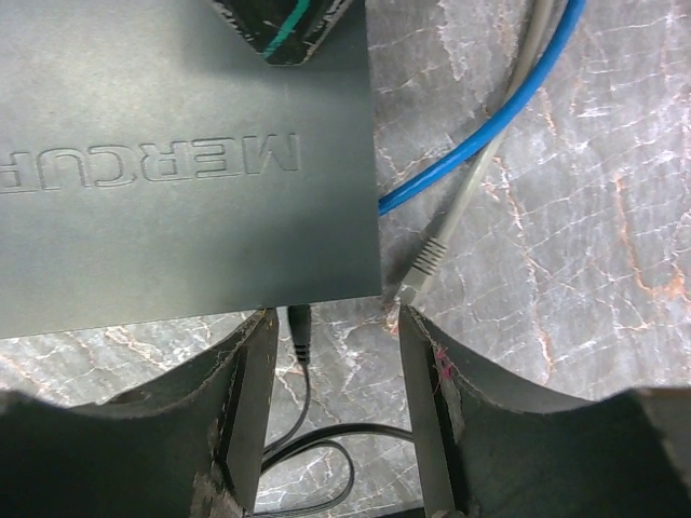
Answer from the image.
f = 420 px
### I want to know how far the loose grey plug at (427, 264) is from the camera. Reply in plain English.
6.7 inches or so.

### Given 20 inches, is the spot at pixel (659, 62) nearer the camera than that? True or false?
True.

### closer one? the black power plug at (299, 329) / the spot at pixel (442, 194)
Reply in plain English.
Going with the black power plug at (299, 329).

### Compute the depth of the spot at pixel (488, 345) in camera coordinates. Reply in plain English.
Somewhere near 7.8 inches.

